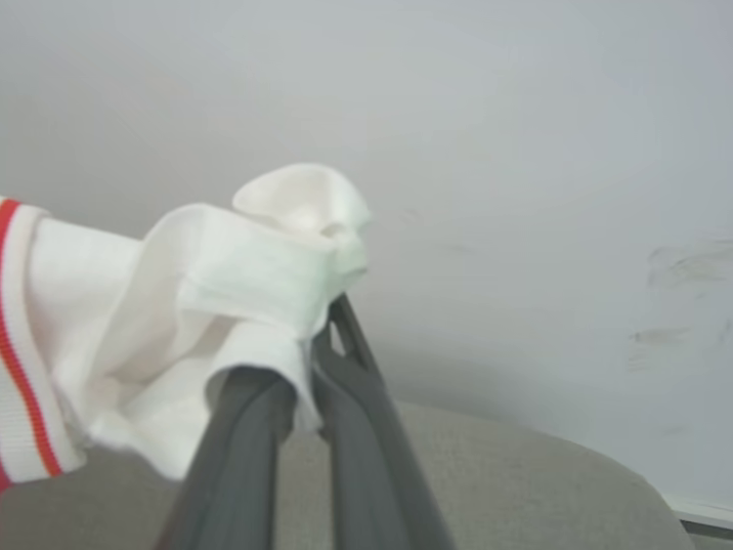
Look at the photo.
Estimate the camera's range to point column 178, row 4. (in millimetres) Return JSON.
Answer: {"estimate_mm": 312}
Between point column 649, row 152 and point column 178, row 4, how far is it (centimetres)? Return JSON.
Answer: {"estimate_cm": 34.5}
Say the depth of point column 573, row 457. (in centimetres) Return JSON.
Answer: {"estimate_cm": 44.0}
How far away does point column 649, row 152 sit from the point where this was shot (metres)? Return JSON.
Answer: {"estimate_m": 0.381}
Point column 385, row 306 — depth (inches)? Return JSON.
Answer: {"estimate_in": 19.5}
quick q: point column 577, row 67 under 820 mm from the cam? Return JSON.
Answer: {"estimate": true}
